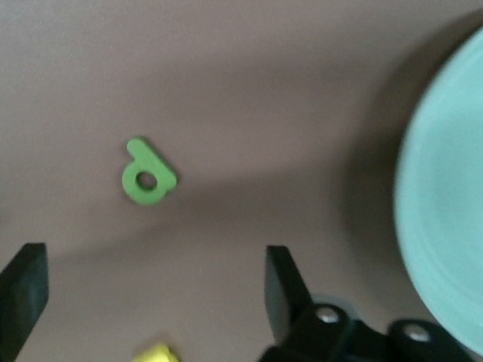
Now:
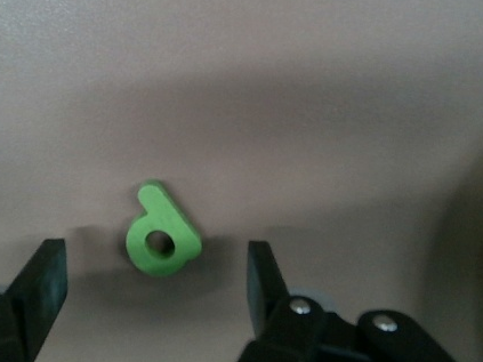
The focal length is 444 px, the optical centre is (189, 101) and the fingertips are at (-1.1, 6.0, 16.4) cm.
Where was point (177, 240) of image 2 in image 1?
[158, 177]
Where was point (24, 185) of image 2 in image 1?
[45, 148]
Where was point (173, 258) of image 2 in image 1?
[156, 190]
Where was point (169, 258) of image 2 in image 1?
[153, 190]
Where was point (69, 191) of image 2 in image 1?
[77, 148]
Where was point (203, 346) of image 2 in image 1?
[183, 254]
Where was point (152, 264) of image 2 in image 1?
[141, 195]
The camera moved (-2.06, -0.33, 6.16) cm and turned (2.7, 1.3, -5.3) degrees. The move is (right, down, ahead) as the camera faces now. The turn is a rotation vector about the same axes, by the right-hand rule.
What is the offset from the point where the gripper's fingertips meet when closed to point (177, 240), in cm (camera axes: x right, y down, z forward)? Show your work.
Match in image 1: (158, 177)
Lens distortion: small
Without the rotation = (158, 177) rotated by (-2.7, -1.3, 5.3) degrees = (140, 195)
Disparity in y = 195 − 240 = -45 px
Pixels from centre = 195 − 101 = 94 px
Depth = (focal length × move down − pixels from centre × move ahead) ÷ disparity = (444 × (-0.33) − 94 × 6.16) ÷ (-45) = (-146.52 − 579.04) ÷ (-45) = -725.56 ÷ (-45) = 16.1 cm
Right of the camera = (x − centre x) × depth ÷ focal length = (177 − 189) × 16.1 ÷ 444 = -0.4 cm
Down from the camera = (y − centre y) × depth ÷ focal length = (240 − 101) × 16.1 ÷ 444 = 5.0 cm
Offset = (right, down, depth) − fingertips = (-0.4, 5.0, 16.1) − (-1.1, 6.0, 16.4) = (0.7, -1.0, -0.3) cm
Between the fingers? yes
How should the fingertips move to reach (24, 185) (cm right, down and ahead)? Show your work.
Match in image 1: (45, 148)
Lens distortion: small
Without the rotation = (45, 148) rotated by (-2.7, -1.3, 5.3) degrees = (28, 156)
Disparity in y = 156 − 185 = -29 px
Pixels from centre = 156 − 101 = 55 px
Depth = (focal length × move down − pixels from centre × move ahead) ÷ disparity = (444 × (-0.33) − 55 × 6.16) ÷ (-29) = (-146.52 − 338.8) ÷ (-29) = -485.32 ÷ (-29) = 16.7 cm
Right of the camera = (x − centre x) × depth ÷ focal length = (24 − 189) × 16.7 ÷ 444 = -6.2 cm
Down from the camera = (y − centre y) × depth ÷ focal length = (185 − 101) × 16.7 ÷ 444 = 3.2 cm
Offset = (right, down, depth) − fingertips = (-6.2, 3.2, 16.7) − (-1.1, 6.0, 16.4) = (-5.1, -2.8, 0.3) cm
Between the fingers? no
